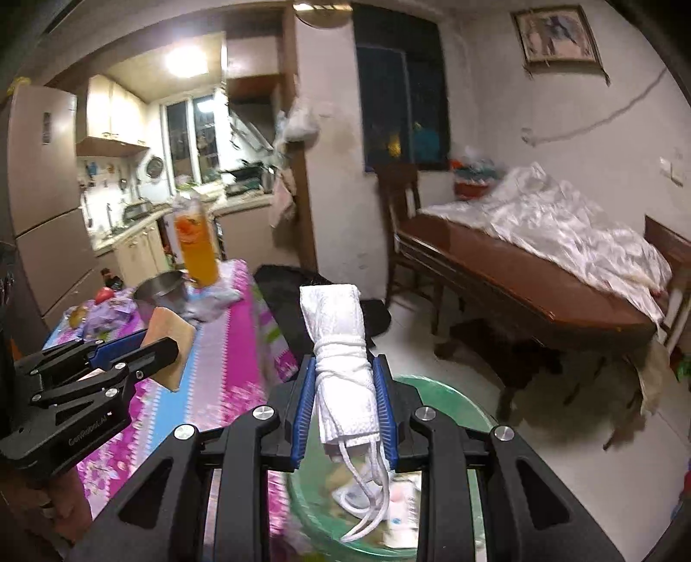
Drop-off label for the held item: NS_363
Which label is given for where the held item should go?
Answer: The held item should go to NS_363.
Compared to the green bin at (458, 407), how much farther from the lens is the wooden chair at (394, 189)?
Answer: In this image, the wooden chair at (394, 189) is behind the green bin at (458, 407) by roughly 1.22 m.
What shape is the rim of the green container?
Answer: Round
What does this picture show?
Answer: A gripper holds a bundled white cloth item above a green container in a home, with a kitchen area and a wooden table behind it.
How far is the rolled white face mask at (339, 346) from me, looking through this camera?
Answer: Looking through the camera, the rolled white face mask at (339, 346) is about 0.12 m away.
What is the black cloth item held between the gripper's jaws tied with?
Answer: It's white, tied with white cord.
